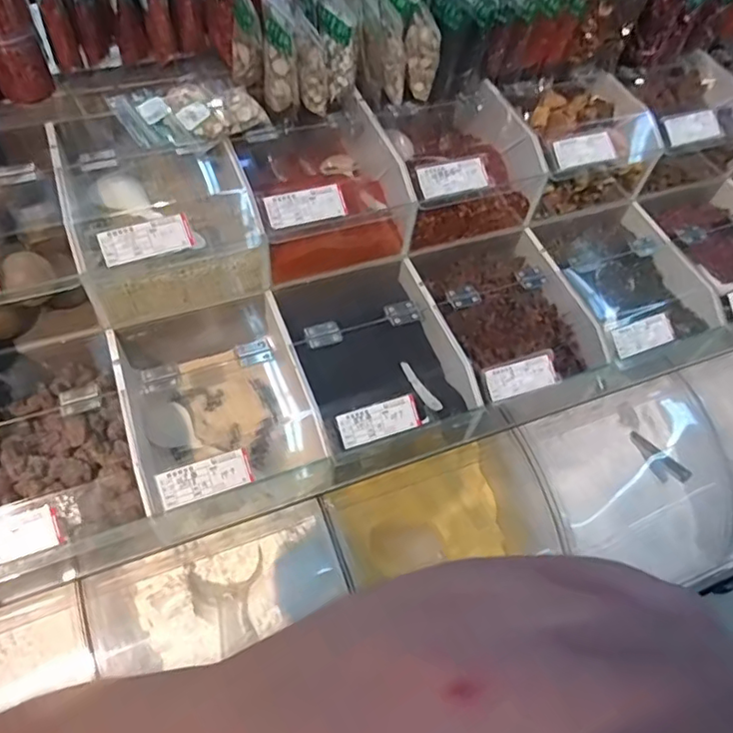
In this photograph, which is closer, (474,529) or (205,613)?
(205,613)

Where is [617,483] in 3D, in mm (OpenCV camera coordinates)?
(393, 184, 910)

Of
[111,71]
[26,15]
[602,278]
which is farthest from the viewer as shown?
[602,278]

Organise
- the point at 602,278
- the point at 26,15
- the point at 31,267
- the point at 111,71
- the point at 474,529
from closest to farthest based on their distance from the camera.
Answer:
the point at 31,267 < the point at 26,15 < the point at 111,71 < the point at 602,278 < the point at 474,529

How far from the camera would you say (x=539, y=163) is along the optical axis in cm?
79.0

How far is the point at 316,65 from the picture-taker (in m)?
0.711

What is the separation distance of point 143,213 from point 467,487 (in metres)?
0.652

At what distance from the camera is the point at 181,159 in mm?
718

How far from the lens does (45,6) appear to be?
2.221 feet

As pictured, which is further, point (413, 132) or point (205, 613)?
point (413, 132)

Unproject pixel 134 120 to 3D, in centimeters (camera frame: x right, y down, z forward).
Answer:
(-28.1, -29.8, 70.4)

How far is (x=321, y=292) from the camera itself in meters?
0.869

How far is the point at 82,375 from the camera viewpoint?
0.724 metres

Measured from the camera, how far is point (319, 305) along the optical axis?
87.8 cm

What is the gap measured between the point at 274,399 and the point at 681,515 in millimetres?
676

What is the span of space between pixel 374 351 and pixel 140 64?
496 mm

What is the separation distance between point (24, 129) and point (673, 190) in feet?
3.110

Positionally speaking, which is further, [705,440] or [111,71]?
[705,440]

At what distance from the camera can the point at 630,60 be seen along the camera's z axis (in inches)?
35.15

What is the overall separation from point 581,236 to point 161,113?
2.086 ft

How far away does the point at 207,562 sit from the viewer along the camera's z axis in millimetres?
787

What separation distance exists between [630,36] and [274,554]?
912mm

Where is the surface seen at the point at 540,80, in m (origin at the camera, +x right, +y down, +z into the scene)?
(0.270, -0.444, 0.901)
